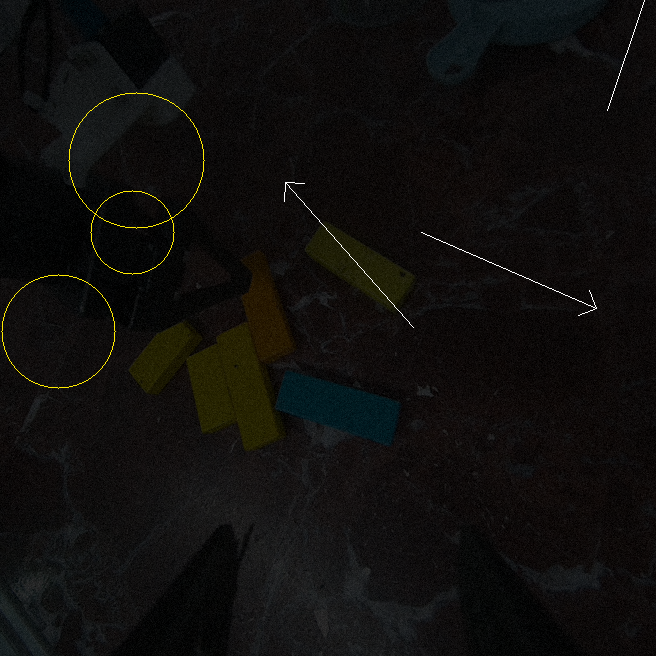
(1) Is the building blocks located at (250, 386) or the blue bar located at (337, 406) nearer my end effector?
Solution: The blue bar.
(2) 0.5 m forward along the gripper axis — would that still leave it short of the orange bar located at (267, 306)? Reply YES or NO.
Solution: NO.
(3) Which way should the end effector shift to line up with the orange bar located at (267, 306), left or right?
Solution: Left.
